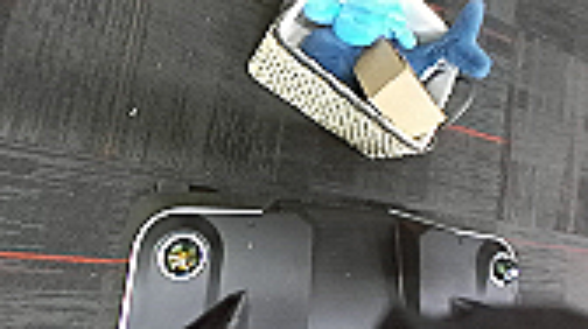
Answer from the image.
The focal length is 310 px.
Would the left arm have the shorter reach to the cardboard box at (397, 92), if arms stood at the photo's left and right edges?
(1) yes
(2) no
2
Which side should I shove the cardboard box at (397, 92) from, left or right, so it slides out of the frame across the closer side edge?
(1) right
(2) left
2
